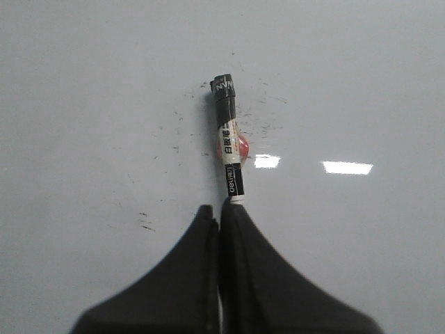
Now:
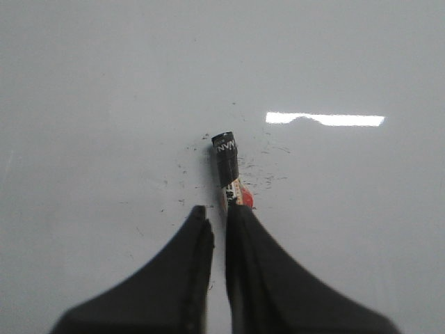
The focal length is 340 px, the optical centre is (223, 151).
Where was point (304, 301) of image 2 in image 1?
on the gripper
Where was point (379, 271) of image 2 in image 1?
[377, 225]
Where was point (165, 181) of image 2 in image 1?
[161, 128]
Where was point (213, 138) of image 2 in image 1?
[211, 82]
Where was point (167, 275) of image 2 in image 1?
on the gripper
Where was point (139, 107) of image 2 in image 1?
[139, 54]
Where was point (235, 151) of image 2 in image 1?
[233, 92]
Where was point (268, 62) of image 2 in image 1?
[267, 16]
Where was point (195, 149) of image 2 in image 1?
[192, 97]
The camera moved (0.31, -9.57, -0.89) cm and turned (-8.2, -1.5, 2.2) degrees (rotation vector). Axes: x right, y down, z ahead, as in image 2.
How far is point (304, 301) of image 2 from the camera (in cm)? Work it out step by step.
In image 1: it moves with the camera, so can't triangulate
Estimated depth ≈ 6.5 cm
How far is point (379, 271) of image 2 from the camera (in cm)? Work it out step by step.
In image 1: (377, 225)
Lens distortion: small
Corrected for the turn = (377, 225) rotated by (8.2, 1.5, -2.2) degrees = (387, 170)
Disparity in y = 170 - 271 = -101 px
Pixels from centre = 170 - 151 = 19 px
Depth = (focal length × move down - pixels from centre × move ahead) / disparity = (340 × (-9.57) - 19 × (-0.89)) / (-101) = (-3253.8 - (-16.91)) / (-101) = -3236.89 / (-101) = 32.0 cm
